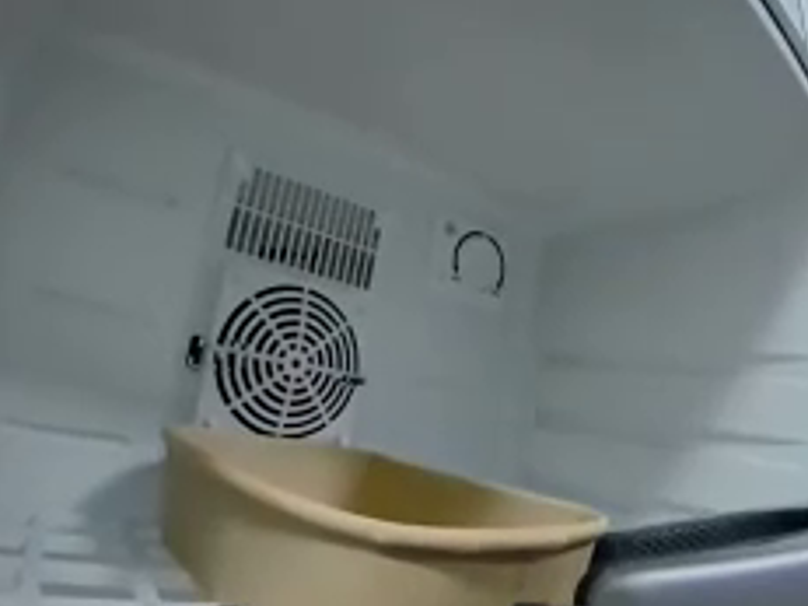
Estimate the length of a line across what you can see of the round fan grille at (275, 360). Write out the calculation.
True size ≈ 7.8 cm
Edge pixels: (215, 360), (358, 360)
Apparent size = 358 - 215 = 143 px
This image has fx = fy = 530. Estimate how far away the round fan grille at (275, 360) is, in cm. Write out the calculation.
Distance from the camera = focal length * true size / apparent size = 530 * 7.8 / 143 = 28.9 cm
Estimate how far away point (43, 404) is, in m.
0.217
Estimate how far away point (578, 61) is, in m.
0.197
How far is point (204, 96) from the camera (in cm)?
25.0
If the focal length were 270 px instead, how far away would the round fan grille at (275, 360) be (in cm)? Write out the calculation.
Distance from the camera = focal length * true size / apparent size = 270 * 7.8 / 143 = 14.7 cm
